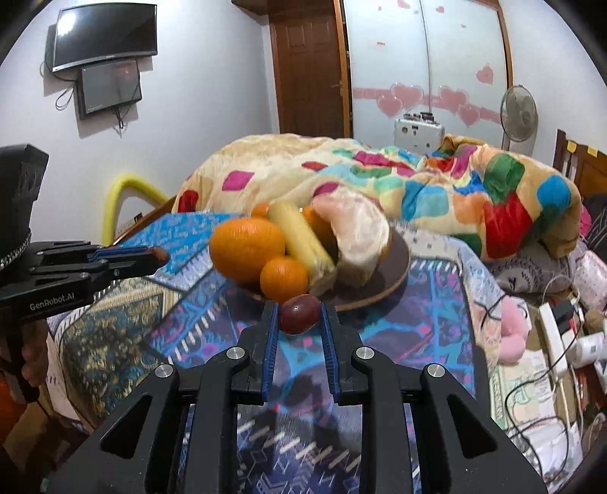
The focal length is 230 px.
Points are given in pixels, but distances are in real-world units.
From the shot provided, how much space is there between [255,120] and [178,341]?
2556 mm

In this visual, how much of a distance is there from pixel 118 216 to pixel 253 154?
0.928 metres

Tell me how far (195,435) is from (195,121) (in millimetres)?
1898

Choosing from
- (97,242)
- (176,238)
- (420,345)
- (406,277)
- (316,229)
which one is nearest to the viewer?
(420,345)

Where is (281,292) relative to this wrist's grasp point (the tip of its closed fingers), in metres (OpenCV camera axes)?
(-0.012, -0.008, 0.034)

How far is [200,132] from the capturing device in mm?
1547

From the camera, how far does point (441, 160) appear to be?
835 millimetres

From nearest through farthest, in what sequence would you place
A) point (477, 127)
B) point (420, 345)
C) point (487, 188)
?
1. point (420, 345)
2. point (487, 188)
3. point (477, 127)

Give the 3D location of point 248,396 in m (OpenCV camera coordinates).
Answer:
(-0.016, 0.046, 0.065)

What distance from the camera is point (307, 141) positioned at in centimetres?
93.2

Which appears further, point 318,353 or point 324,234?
point 324,234

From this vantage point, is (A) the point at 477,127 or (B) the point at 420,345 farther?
(A) the point at 477,127

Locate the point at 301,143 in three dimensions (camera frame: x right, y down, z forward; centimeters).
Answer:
(2.1, -45.4, 91.1)

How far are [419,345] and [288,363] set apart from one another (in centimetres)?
10.0

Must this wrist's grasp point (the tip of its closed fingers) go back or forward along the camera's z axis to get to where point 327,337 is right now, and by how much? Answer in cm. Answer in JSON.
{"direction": "back", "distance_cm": 3.8}

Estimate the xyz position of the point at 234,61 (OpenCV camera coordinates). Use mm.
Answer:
(-592, -1823, 1644)

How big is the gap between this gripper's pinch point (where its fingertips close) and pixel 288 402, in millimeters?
61

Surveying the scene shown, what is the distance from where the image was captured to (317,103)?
7.428 ft

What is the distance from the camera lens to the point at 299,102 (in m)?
2.323

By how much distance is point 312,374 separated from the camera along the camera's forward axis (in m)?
0.148

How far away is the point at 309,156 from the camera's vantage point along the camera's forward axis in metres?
0.778

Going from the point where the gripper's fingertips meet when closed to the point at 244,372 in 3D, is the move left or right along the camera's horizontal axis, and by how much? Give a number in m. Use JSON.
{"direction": "left", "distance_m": 0.019}

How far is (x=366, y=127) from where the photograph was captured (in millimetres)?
1754

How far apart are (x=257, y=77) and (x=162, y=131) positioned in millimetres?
1502

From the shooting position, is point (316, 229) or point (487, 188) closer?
point (316, 229)

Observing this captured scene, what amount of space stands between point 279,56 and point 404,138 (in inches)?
73.88

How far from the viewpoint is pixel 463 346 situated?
0.462 feet
